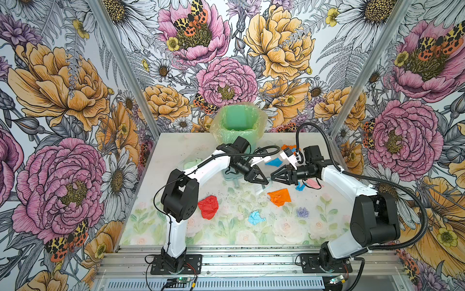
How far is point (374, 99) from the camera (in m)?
0.91
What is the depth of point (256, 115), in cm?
96.3
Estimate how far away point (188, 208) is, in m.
0.52
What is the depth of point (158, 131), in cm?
123.2
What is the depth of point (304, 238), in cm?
83.4
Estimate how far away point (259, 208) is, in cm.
91.1
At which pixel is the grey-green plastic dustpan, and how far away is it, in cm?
(229, 173), 78.1 cm
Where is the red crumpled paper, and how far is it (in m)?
(208, 206), 0.887 m
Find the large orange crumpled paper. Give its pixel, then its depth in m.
(283, 147), 1.143 m
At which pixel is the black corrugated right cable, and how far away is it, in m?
(343, 171), 0.584 m
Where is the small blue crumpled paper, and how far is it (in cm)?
(299, 187), 97.5 cm
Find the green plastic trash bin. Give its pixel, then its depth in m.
(248, 122), 1.092 m
